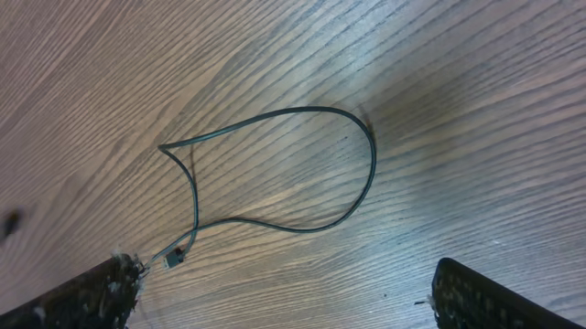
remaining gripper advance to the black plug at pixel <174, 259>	18.1 cm
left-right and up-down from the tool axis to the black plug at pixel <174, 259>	13.0 cm left / 16.2 cm down
